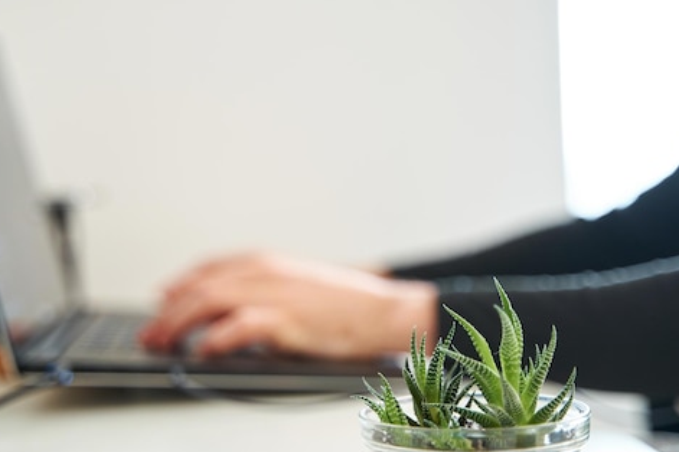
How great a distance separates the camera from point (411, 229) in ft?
6.03

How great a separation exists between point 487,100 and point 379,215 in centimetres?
28

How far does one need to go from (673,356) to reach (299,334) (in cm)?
34

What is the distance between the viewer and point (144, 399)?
907 mm

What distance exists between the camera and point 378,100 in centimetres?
183

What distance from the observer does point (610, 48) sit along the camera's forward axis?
1.89 meters

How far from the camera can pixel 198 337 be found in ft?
3.36

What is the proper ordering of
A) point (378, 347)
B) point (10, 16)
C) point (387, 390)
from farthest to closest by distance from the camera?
point (10, 16), point (378, 347), point (387, 390)

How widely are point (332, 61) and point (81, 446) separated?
3.96ft

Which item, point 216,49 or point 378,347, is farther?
point 216,49

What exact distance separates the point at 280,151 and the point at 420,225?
0.28 m

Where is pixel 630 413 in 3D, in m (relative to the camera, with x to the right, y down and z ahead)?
(0.29, 0.19, 1.03)

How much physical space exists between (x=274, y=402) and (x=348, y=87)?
105 cm

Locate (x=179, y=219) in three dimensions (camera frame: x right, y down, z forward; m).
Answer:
(-0.28, -0.01, 1.79)

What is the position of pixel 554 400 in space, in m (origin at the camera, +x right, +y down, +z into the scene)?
(0.10, 0.08, 0.48)

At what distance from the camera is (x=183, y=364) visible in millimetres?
887

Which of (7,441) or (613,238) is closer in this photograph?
(7,441)

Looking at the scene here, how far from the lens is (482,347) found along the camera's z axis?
18.8 inches

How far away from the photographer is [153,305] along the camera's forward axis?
171 cm

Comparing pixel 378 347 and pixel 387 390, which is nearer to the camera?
pixel 387 390

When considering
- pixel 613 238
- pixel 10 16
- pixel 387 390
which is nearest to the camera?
pixel 387 390

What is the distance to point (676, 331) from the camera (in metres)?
0.76

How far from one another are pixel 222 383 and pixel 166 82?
100 centimetres
